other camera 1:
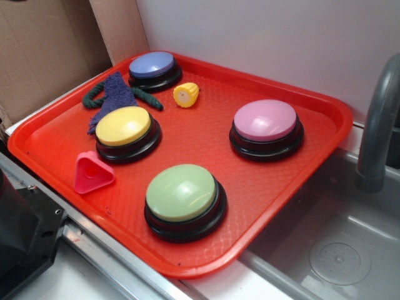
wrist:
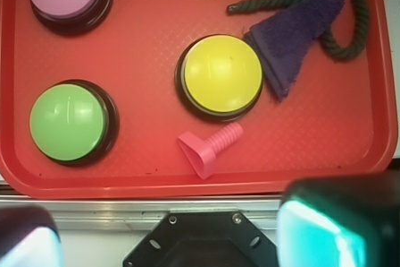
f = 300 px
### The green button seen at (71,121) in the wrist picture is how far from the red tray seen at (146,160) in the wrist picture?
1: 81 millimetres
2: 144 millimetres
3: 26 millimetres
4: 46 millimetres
1

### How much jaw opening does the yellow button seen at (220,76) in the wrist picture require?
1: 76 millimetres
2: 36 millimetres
1

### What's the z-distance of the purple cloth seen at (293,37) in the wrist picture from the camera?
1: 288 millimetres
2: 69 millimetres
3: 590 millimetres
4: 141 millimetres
1

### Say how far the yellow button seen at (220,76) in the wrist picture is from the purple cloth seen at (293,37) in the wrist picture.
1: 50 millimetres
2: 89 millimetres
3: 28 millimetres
2

